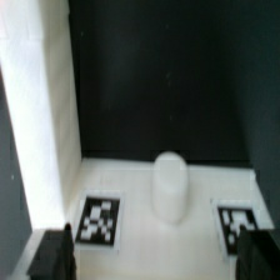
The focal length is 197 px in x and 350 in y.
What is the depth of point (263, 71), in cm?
10.9
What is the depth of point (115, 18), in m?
0.11
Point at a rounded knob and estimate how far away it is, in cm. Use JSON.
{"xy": [169, 188], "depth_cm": 10.1}
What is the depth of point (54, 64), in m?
0.10
